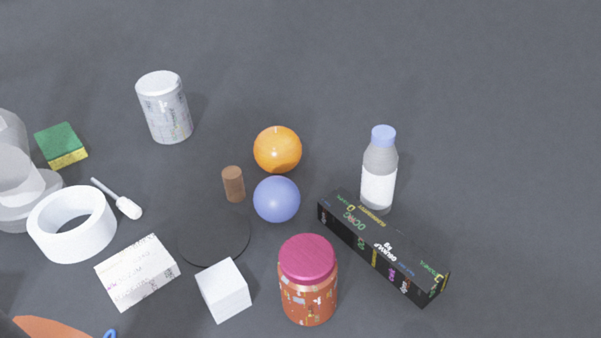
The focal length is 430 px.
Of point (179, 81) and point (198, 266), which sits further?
point (179, 81)

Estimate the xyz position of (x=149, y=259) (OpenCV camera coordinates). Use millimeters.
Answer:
(-195, 117, 553)

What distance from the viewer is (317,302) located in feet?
1.527

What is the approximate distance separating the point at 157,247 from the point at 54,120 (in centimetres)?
43.9

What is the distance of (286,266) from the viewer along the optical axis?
44.8 cm

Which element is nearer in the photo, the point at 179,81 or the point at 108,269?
the point at 108,269

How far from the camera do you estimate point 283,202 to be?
1.901 ft

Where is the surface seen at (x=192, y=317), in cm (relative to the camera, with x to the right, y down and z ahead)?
(-13.0, 18.0, 52.0)

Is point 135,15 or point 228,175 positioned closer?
point 228,175

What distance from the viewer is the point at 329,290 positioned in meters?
0.465

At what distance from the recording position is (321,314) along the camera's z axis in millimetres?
488

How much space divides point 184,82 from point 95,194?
14.71 inches

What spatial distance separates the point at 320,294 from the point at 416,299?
0.130 meters

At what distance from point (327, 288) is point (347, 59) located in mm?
625

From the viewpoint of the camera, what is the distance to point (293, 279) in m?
0.443

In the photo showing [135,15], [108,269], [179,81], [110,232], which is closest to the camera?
[108,269]

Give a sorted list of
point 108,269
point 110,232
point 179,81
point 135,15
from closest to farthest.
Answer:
point 108,269 → point 110,232 → point 179,81 → point 135,15

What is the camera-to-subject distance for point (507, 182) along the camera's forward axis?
0.662 meters

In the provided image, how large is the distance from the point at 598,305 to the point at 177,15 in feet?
3.656

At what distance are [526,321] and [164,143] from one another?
0.607 m

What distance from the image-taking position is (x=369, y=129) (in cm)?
77.1

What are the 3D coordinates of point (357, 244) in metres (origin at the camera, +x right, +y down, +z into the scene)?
(0.074, 0.099, 0.564)

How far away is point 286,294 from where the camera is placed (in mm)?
473
